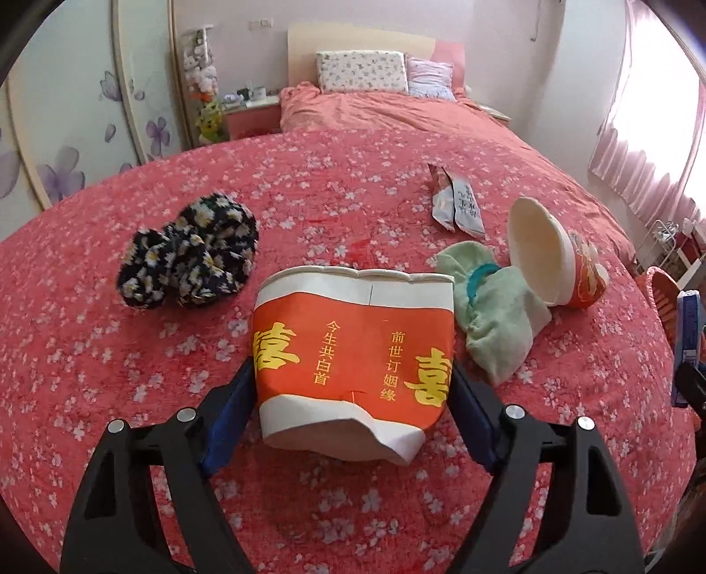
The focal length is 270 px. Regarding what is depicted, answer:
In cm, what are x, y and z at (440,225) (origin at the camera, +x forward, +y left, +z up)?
(20.0, -6.9, 4.9)

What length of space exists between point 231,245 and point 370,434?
12.5 centimetres

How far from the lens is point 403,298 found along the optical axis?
11.2cm

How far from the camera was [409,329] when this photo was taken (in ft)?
0.341

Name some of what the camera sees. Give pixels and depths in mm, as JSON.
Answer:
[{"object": "black floral cloth", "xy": [190, 256], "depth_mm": 123}, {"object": "flattened orange-and-white paper cup", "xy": [353, 353], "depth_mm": 97}, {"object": "pale green cloth", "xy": [494, 318], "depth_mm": 117}, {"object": "red floral bedspread", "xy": [133, 375], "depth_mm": 109}]

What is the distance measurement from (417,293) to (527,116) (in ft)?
11.123

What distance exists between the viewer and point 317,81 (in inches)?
62.35

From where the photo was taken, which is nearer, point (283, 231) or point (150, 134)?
point (283, 231)

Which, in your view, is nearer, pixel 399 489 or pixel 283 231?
pixel 399 489

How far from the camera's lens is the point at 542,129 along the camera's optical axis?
200.9 centimetres

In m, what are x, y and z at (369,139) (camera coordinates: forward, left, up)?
(0.313, -0.022, 0.191)

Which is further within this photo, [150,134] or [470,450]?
[150,134]

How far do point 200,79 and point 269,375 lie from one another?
220.6cm

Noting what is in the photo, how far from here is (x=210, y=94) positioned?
4.680 feet

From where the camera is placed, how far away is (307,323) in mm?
102

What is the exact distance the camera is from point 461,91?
1.758 meters

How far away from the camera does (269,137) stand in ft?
1.027

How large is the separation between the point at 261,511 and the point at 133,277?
126 mm
